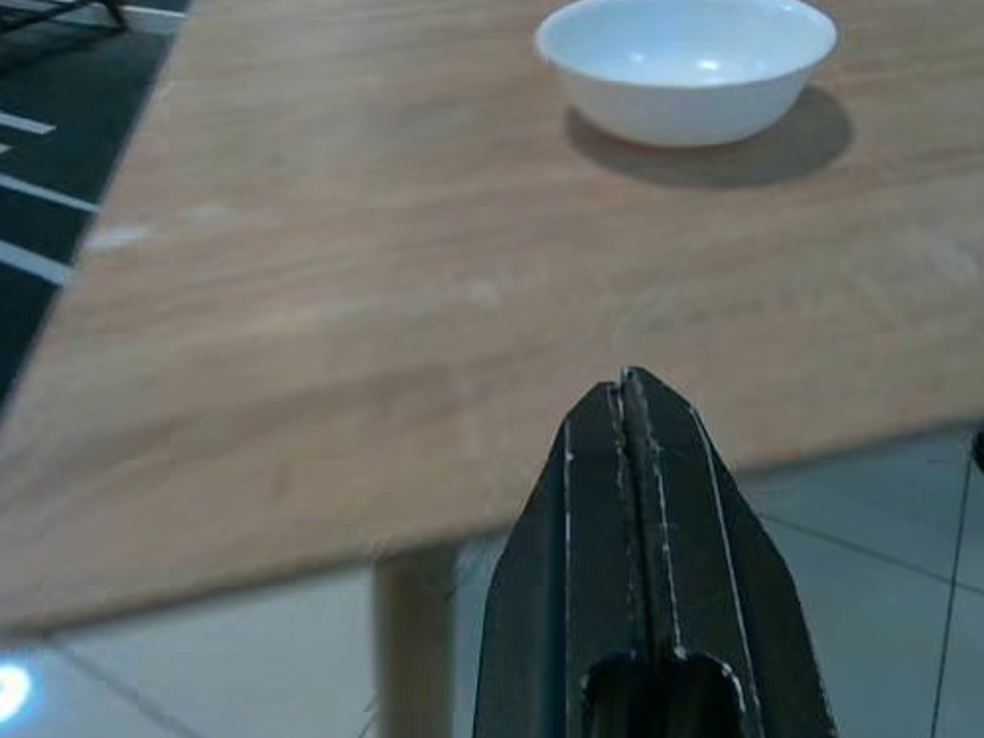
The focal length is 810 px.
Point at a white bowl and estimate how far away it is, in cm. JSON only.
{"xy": [669, 66], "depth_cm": 43.7}
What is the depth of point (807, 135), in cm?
38.1
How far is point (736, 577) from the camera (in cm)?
7.0
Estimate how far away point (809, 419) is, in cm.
23.5
